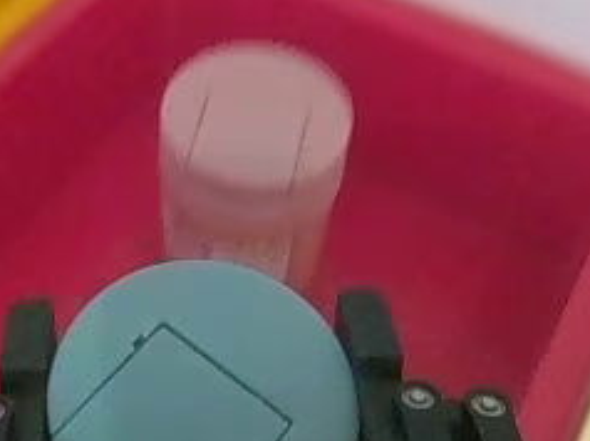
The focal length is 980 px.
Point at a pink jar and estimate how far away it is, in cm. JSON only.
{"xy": [256, 117], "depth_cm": 25.1}
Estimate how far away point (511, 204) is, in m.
0.31
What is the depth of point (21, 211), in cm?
31.9
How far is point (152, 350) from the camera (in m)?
0.14
